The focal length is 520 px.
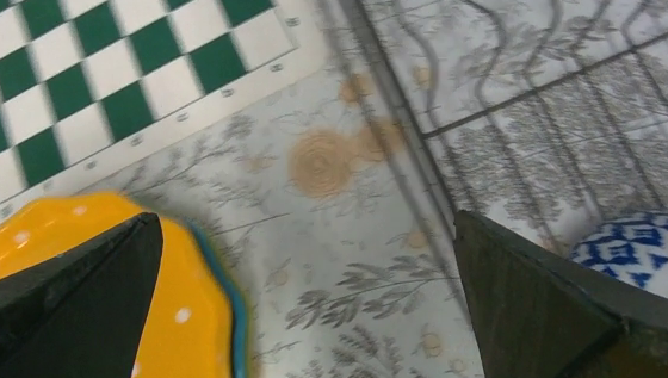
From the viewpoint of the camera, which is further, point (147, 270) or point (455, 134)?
point (455, 134)

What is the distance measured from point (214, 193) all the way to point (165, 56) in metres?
0.11

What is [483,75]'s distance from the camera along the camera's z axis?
0.33 m

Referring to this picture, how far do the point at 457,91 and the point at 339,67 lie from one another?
0.260 ft

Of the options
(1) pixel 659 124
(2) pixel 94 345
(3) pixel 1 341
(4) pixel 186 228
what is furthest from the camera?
(1) pixel 659 124

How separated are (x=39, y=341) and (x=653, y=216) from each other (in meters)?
0.28

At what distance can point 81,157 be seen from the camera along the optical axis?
361 mm

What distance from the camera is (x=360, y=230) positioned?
0.33 metres

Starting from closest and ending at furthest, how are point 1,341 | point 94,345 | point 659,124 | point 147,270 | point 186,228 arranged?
point 1,341
point 94,345
point 147,270
point 186,228
point 659,124

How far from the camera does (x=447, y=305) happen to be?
0.32m

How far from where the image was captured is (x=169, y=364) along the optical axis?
286 millimetres

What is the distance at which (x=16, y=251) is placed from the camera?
309 millimetres

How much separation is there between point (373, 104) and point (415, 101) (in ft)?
0.09

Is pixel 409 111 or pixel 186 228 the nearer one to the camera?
pixel 186 228

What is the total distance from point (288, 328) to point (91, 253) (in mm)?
231

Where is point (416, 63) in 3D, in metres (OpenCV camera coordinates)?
(0.054, -0.083, 0.339)

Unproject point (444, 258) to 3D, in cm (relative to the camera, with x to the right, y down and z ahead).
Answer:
(6.6, 4.1, 31.9)

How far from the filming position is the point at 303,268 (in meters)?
0.33

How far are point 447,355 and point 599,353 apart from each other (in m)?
0.25

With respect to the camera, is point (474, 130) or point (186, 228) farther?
point (474, 130)

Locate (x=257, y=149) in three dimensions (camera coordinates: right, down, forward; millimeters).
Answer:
(-52, -27, 345)

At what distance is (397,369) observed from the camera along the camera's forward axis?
31.3cm

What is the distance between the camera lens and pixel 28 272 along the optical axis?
9.6 cm
